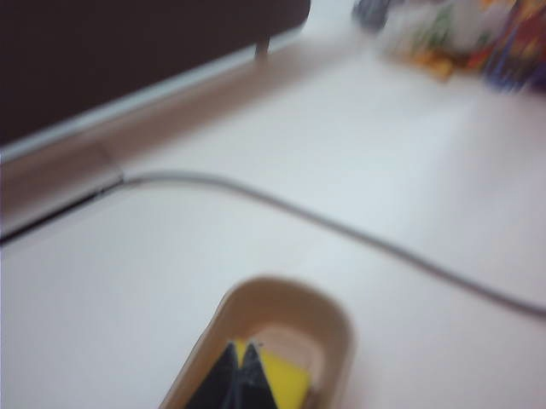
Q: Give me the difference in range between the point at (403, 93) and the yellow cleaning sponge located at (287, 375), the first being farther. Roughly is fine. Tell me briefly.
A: 30 cm farther.
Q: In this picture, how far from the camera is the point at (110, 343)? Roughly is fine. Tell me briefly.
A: I'd estimate 33 cm.
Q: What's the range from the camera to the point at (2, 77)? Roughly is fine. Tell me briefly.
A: Roughly 41 cm.
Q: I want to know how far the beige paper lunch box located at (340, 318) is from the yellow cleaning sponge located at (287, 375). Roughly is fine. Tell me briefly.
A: roughly 6 cm
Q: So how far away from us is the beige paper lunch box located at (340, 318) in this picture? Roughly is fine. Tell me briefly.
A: It's about 31 cm away.
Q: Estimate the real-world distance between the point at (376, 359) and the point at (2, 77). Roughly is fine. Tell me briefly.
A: 47 cm
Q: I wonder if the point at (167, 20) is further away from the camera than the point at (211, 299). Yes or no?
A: yes
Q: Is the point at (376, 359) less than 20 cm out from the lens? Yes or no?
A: no
